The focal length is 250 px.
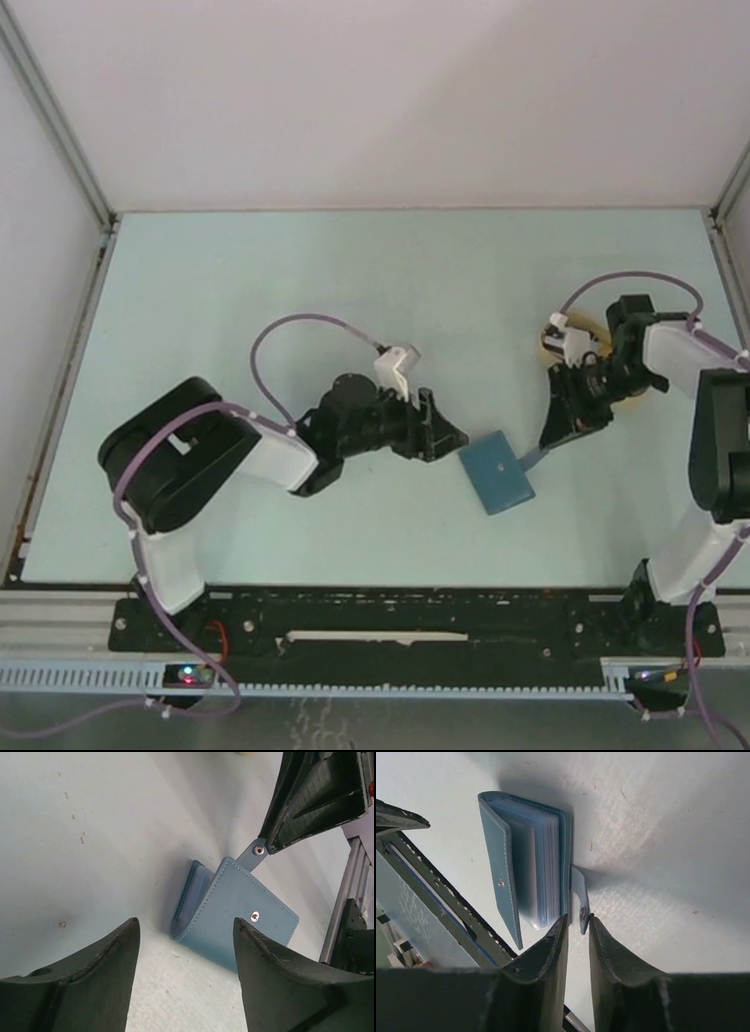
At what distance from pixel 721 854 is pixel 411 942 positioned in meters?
0.863

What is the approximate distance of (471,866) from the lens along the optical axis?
0.294 meters

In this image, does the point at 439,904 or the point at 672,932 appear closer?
the point at 672,932

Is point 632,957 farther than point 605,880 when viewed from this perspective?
No

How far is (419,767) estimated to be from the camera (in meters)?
0.268

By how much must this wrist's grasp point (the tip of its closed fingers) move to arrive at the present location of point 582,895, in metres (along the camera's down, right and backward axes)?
(-0.015, 0.006, -0.034)

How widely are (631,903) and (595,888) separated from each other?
0.028 m

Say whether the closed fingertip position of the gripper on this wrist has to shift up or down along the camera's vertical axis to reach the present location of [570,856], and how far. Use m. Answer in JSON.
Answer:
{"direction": "up", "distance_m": 0.043}

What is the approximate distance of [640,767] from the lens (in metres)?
0.123

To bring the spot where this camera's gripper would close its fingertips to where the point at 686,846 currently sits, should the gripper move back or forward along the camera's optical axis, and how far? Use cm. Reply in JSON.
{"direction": "back", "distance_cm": 2.4}

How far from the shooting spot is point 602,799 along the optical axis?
0.145 metres

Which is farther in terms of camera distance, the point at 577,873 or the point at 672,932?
the point at 577,873

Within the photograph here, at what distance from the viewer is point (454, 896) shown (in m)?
0.371

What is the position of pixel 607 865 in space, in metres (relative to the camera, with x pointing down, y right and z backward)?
(-0.018, 0.030, -0.165)

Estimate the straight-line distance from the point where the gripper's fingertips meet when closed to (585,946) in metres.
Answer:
0.081

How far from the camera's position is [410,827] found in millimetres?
173

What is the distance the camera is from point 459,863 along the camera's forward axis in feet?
1.023

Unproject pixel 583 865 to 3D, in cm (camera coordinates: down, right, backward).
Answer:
(-1.9, 1.5, -17.8)

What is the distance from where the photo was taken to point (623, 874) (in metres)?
0.159

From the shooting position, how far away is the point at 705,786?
108 mm

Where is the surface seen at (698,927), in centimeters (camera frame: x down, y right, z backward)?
(2.1, 7.9, -14.2)

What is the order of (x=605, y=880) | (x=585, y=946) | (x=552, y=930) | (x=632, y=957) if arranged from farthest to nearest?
(x=585, y=946)
(x=605, y=880)
(x=552, y=930)
(x=632, y=957)

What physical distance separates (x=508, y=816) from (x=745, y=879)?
5.44 inches

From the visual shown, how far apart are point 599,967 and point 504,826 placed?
10.3 centimetres

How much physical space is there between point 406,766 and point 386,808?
17.0 centimetres

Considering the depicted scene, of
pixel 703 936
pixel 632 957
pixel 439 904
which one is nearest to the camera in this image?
pixel 632 957

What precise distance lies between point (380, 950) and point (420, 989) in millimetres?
1936
